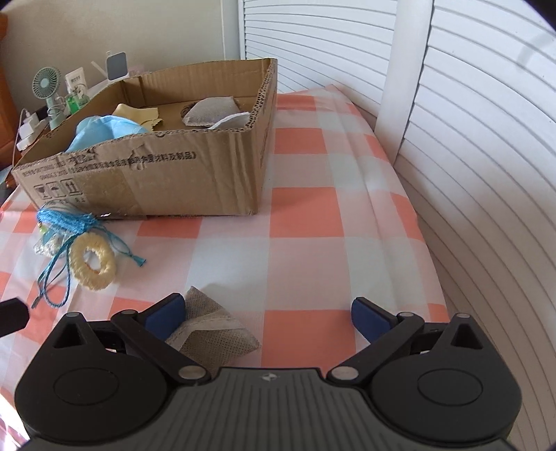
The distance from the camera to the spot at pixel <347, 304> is 15 cm.
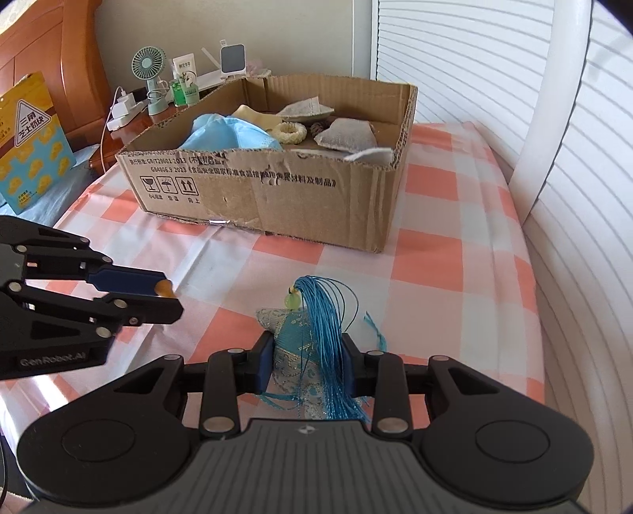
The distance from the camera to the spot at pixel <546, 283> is 25 cm.
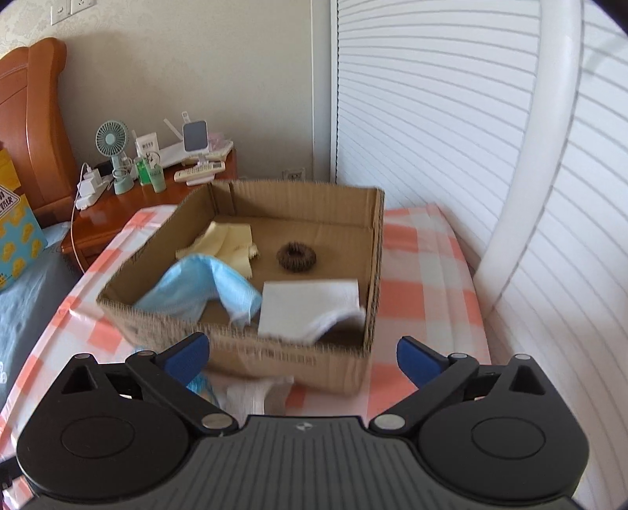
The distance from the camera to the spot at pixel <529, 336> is 25 cm.
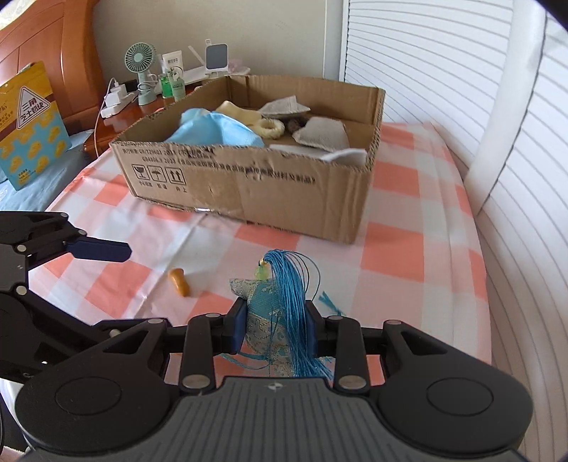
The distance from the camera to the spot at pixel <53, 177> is 50 cm.
